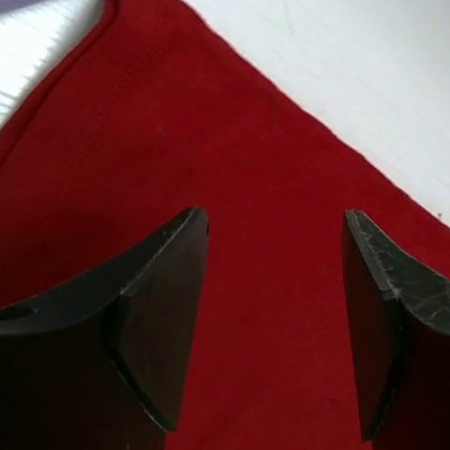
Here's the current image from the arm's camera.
Relative to where the hand is now, is the red cloth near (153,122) left or right? Answer: For the red cloth, it's left.
What advance is still needed to bring the fingertips level with the red cloth? Answer in inches. Answer: Still 2.3 inches.
